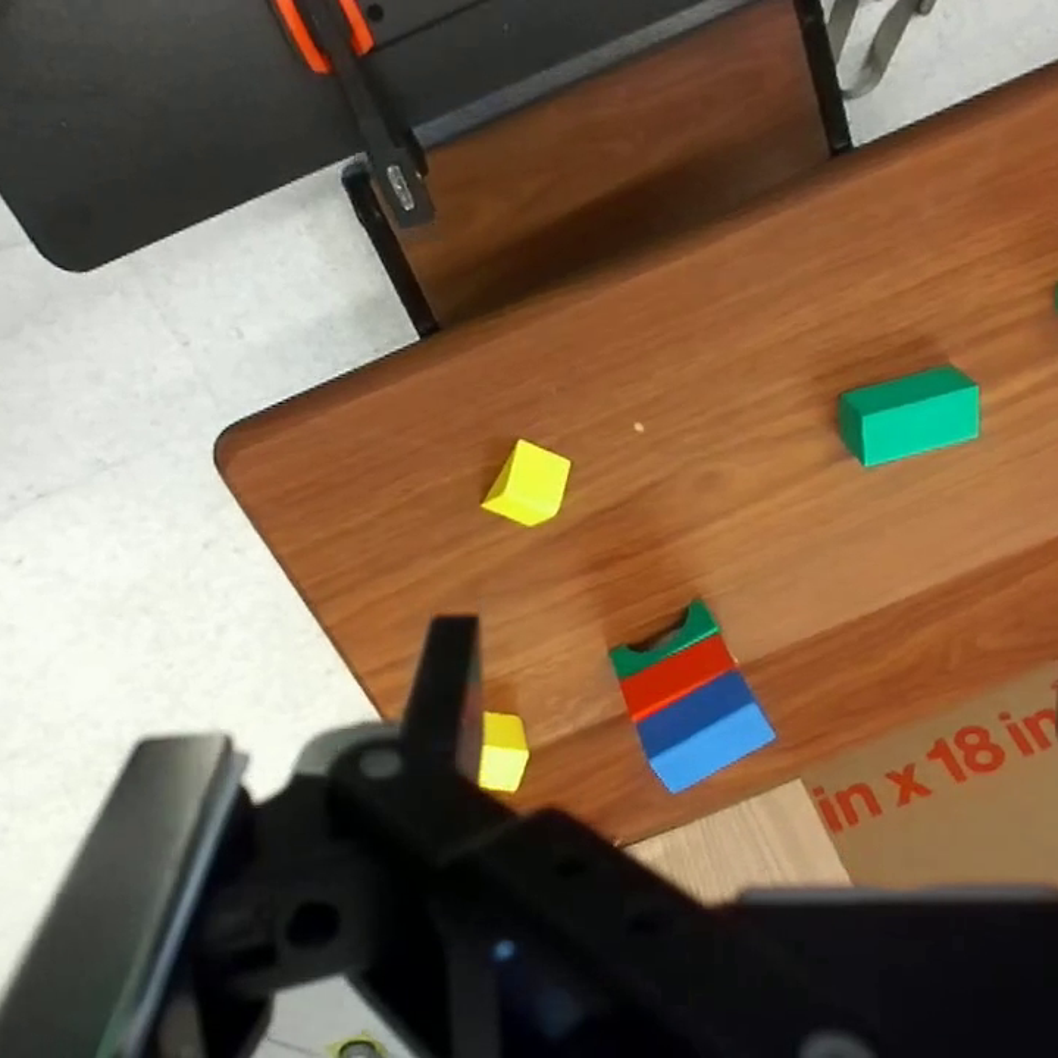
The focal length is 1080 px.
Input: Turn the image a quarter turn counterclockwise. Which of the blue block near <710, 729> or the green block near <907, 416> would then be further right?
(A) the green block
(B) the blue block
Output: (B) the blue block
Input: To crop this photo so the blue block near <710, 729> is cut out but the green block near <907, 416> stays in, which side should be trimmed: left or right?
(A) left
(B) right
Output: (A) left
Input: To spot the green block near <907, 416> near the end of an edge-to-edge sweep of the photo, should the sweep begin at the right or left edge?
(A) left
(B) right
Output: (A) left
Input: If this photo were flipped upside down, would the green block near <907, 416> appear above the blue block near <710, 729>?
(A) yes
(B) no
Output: (B) no
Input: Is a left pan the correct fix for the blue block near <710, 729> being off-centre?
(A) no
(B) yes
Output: (A) no
